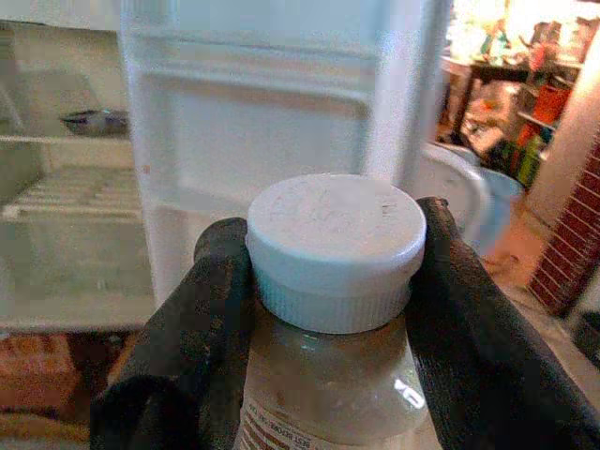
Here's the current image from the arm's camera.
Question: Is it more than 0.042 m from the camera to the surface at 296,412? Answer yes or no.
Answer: Yes.

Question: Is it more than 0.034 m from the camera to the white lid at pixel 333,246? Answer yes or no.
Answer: Yes.

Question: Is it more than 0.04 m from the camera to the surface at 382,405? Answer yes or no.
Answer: Yes.

